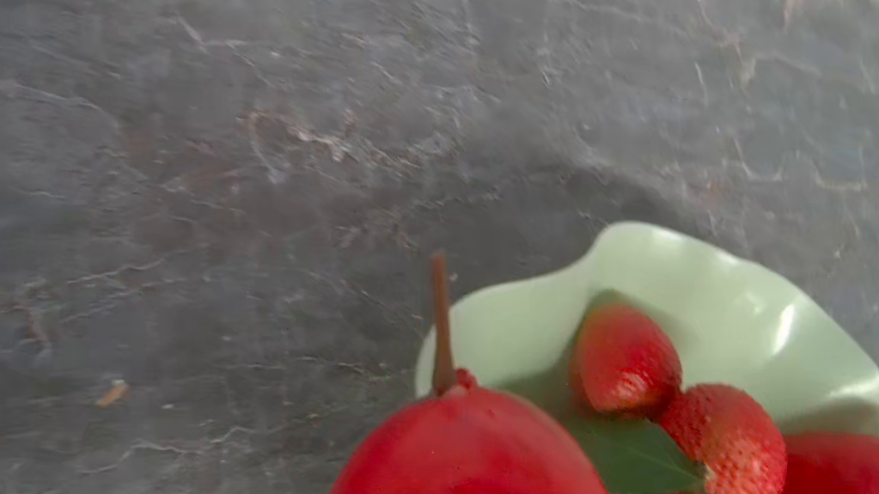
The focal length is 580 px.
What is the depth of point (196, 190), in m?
0.197
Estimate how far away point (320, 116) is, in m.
0.221
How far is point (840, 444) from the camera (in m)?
0.204
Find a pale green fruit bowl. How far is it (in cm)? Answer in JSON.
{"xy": [753, 336], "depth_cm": 21.8}
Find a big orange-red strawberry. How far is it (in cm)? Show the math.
Location: (627, 364)
Edge pixels: (572, 353), (680, 364)
Apparent size = sqrt((680 - 572)^2 + (364 - 353)^2) = 109 px
True size: about 3.3 cm
Depth = focal length * true size / apparent size = 580 * 3.3 / 109 = 17.6 cm
